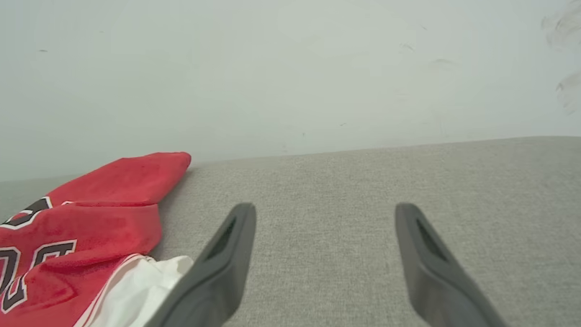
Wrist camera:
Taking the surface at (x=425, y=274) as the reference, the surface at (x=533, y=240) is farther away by 6.7 inches.
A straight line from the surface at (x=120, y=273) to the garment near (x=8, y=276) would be 3.7 inches long.
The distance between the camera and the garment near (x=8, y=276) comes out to 11.0 inches.
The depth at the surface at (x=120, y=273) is 10.5 inches.
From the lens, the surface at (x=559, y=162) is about 13.8 inches away.
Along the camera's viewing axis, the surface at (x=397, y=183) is 13.8 inches out.
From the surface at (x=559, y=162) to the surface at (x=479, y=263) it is 8.0 inches.
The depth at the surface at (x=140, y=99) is 25.5 inches.
